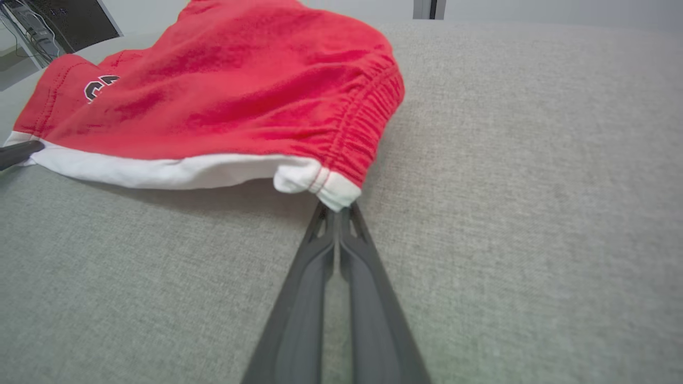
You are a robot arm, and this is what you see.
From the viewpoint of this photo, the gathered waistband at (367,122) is 11.0 centimetres away.
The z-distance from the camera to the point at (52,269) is 13.0 centimetres.
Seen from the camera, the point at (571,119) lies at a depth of 14.4 centimetres.
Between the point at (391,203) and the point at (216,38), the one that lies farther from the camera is the point at (216,38).
